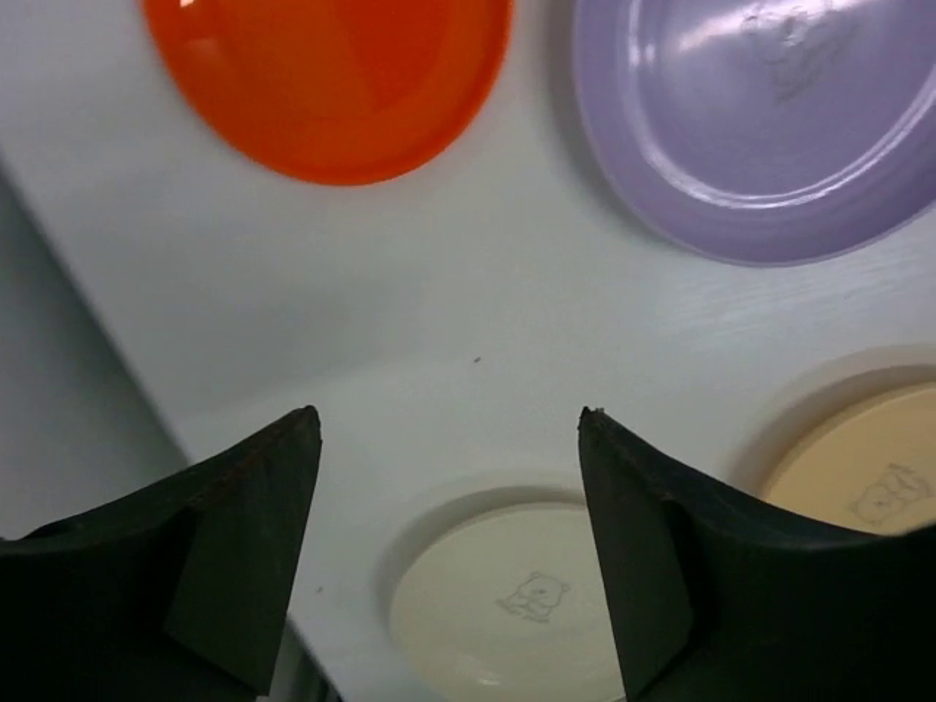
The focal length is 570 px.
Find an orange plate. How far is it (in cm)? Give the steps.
Location: (332, 91)
Endpoints: (182, 92), (489, 92)
Apparent size = 489 - 182 = 307 px
Actual size ≈ 13.3 cm
Depth = focal length × actual size / apparent size = 570 × 13.3 / 307 = 24.7 cm
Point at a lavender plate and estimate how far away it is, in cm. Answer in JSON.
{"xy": [762, 130], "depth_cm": 26.8}
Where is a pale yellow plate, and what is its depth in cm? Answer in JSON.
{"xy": [863, 474], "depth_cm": 35.4}
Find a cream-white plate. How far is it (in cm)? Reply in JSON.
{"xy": [499, 613], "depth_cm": 40.0}
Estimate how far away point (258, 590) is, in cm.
10.7
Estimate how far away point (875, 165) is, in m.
0.276
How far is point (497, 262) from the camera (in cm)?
29.5
